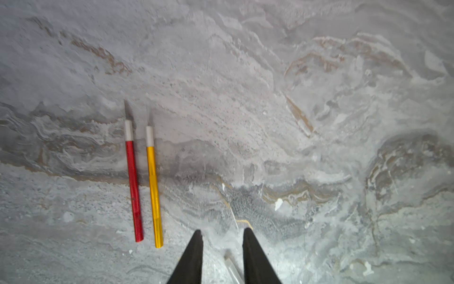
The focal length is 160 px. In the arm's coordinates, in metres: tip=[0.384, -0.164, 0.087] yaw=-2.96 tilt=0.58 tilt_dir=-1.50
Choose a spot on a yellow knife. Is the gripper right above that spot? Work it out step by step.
Yellow knife: pixel (154, 196)
Going straight down, the gripper lands at: (218, 204)
Error right in the picture ~ -0.064 m
Error up in the picture ~ 0.009 m
Picture right, in the arm's axes = (cos(yaw), sin(yaw)) = (cos(-2.96), sin(-2.96)) = (-0.984, -0.181)
Picture up, in the arm's axes = (-sin(yaw), cos(yaw)) = (0.181, -0.984)
Move = error right * picture right + error up * picture up = -0.064 * (-0.984, -0.181) + 0.009 * (0.181, -0.984) = (0.065, 0.003) m
Target = tip + move = (0.384, -0.164) + (0.065, 0.003) = (0.449, -0.161) m
Distance to move = sqrt(0.065**2 + 0.003**2) = 0.065 m
Lined up (within 0.02 m)? 0.065 >= 0.02, so no
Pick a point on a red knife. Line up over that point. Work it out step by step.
Red knife: pixel (133, 189)
Going straight down, the gripper lands at: (218, 204)
Error right in the picture ~ -0.085 m
Error up in the picture ~ 0.016 m
Picture right, in the arm's axes = (cos(yaw), sin(yaw)) = (cos(-2.96), sin(-2.96)) = (-0.984, -0.181)
Picture up, in the arm's axes = (-sin(yaw), cos(yaw)) = (0.181, -0.984)
Move = error right * picture right + error up * picture up = -0.085 * (-0.984, -0.181) + 0.016 * (0.181, -0.984) = (0.087, 0.000) m
Target = tip + move = (0.384, -0.164) + (0.087, 0.000) = (0.471, -0.164) m
Distance to move = sqrt(0.087**2 + 0.000**2) = 0.087 m
Lined up before moving (within 0.02 m)? 0.087 >= 0.02, so no
